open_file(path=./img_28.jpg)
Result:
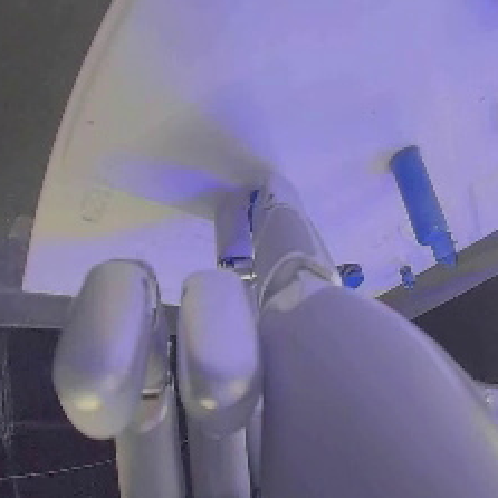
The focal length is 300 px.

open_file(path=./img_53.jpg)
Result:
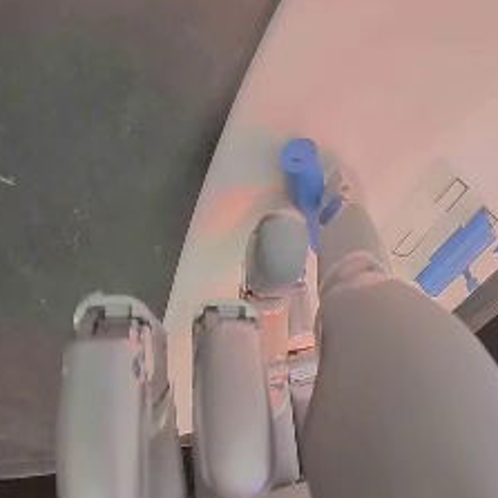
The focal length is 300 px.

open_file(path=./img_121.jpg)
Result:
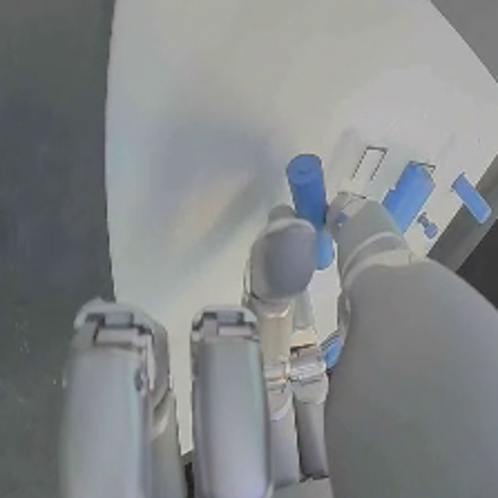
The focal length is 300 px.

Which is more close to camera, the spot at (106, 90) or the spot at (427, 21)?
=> spot at (106, 90)
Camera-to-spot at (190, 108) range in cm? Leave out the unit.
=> 10.5
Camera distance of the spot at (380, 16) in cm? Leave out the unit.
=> 10.9
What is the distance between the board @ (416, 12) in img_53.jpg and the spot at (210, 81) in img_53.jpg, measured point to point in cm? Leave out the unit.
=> 7.4
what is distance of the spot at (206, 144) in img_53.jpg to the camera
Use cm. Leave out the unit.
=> 11.2
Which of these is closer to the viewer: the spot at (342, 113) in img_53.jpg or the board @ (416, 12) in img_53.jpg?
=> board @ (416, 12) in img_53.jpg
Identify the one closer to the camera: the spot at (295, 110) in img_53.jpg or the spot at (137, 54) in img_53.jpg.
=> spot at (137, 54) in img_53.jpg
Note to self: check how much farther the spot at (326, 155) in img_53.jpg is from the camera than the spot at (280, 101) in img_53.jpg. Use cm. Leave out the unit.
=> 2.0
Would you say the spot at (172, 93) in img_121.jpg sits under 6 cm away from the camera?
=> no
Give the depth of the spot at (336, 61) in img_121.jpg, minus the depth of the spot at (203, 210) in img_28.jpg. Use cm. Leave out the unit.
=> -5.0
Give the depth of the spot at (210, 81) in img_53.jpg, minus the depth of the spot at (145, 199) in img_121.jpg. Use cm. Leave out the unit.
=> -2.1
